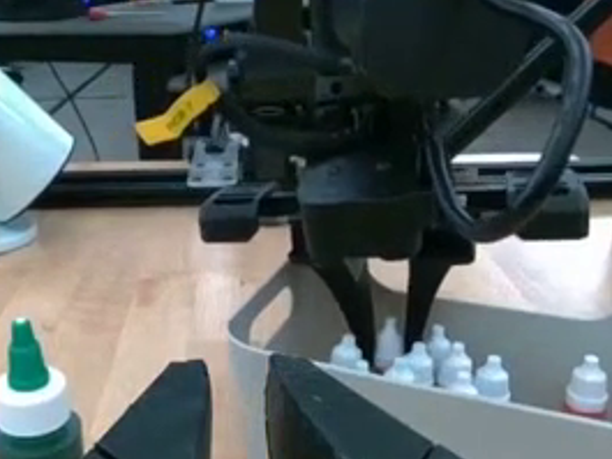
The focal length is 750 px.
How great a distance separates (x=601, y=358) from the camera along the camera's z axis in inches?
16.61

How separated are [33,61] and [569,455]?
38.94 inches

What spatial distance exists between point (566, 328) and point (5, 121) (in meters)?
0.438

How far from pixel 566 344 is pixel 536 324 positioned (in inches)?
0.75

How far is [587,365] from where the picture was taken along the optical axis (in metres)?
0.399

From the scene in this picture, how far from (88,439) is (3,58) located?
2.776 feet

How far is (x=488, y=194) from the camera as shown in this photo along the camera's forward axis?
0.355m

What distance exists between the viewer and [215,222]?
0.384 meters

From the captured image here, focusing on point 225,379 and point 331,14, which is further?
point 225,379

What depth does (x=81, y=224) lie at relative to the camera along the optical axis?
684mm

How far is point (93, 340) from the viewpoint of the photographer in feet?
1.571

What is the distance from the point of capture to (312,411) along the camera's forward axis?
0.086 metres

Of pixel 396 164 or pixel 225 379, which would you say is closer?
pixel 396 164

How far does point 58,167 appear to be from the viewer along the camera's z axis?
2.004ft

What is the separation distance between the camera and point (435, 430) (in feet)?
0.961

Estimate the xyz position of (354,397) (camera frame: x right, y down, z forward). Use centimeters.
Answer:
(0.5, 2.0, 9.1)

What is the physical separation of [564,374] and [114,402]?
245 mm

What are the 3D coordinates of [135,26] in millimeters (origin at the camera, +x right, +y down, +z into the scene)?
(-259, -307, 1104)

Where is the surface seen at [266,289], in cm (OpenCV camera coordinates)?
(-2.1, 3.0, 37.1)

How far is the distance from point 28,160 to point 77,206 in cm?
14.1

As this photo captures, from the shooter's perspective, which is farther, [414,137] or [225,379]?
[225,379]
